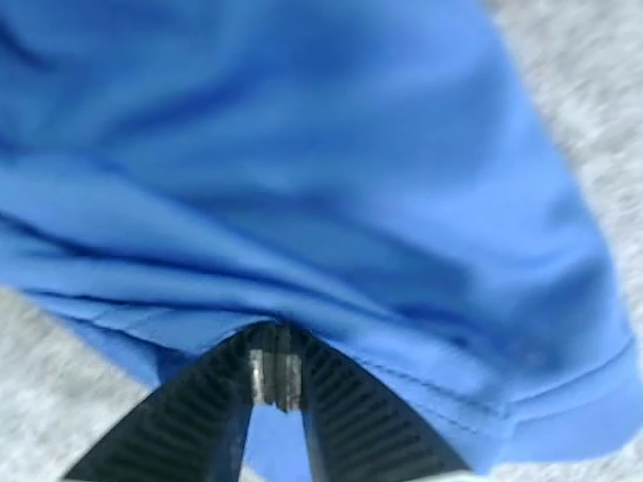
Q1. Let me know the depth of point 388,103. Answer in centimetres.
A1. 12.4 centimetres

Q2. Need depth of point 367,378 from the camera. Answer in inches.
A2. 4.1 inches

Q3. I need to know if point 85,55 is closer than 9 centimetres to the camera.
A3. no

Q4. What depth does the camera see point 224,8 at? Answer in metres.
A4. 0.118 metres

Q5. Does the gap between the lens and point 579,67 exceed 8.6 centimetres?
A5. yes

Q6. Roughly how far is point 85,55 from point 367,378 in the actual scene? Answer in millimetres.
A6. 97 millimetres

